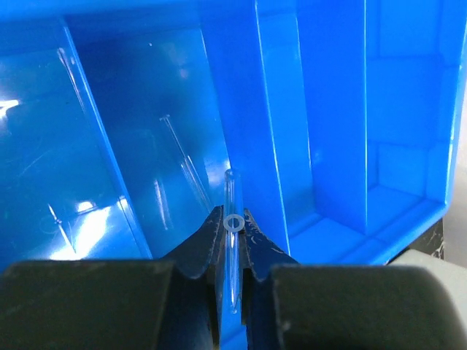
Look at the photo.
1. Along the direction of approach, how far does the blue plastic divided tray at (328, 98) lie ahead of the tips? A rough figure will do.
0.11 m ahead.
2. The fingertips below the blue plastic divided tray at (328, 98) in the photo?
Yes.
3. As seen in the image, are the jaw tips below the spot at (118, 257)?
No.
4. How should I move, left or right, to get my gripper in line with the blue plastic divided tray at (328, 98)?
Going by the photo, right.
